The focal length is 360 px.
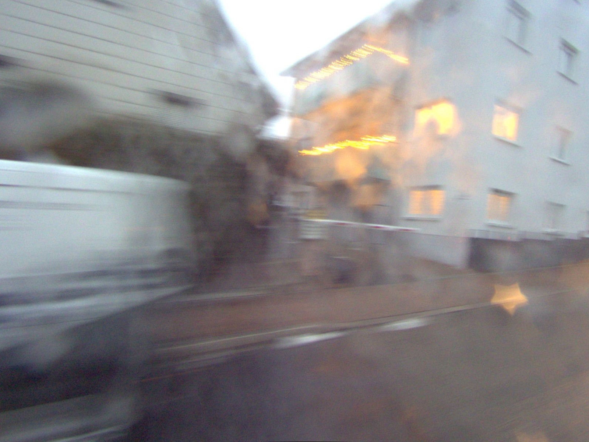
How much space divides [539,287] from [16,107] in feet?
34.5

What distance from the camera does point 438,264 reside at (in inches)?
418

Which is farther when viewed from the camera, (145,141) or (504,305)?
(504,305)

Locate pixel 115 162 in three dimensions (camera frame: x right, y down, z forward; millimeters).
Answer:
(-2454, -776, 5106)

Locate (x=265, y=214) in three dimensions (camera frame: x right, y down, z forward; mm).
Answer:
(-524, -106, 6722)

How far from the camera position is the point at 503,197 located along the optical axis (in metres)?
11.6

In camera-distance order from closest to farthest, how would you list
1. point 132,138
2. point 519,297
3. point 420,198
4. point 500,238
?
point 132,138 < point 519,297 < point 500,238 < point 420,198

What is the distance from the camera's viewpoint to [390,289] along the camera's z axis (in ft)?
24.3

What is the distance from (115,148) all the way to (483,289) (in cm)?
765

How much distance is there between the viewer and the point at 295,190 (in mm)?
6681

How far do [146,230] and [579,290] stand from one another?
9966 millimetres

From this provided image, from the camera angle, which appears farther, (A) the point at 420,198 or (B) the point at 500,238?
(A) the point at 420,198

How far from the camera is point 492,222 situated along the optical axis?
11.1 metres

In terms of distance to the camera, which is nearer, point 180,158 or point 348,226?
point 180,158

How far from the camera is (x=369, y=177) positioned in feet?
42.9

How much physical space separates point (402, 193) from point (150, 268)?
36.5 ft

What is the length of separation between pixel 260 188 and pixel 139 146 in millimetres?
1994

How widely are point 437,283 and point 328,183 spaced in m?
8.69

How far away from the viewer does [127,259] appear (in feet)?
7.29

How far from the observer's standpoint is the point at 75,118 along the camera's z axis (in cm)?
499

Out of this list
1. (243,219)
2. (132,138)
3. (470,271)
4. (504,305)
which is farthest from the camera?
(470,271)

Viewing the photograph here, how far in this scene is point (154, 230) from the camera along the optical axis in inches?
90.6

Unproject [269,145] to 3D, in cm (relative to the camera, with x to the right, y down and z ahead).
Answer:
(-44, -127, 638)
